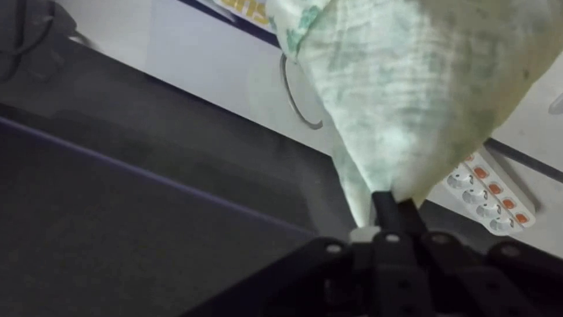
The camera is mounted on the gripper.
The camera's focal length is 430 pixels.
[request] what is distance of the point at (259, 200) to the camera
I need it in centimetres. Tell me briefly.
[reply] About 66.3 cm from the camera.
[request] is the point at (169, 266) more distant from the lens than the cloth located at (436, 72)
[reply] yes
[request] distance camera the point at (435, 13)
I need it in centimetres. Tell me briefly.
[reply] Approximately 16.9 cm.
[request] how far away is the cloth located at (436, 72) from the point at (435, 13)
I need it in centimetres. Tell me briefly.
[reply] Best guess: 2.5 cm.
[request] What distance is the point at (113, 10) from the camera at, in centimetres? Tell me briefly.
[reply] 64.1 cm, roughly.
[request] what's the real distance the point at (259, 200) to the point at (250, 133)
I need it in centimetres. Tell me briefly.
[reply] The distance is about 13.0 cm.
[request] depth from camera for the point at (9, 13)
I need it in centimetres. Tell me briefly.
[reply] Roughly 62.6 cm from the viewpoint.
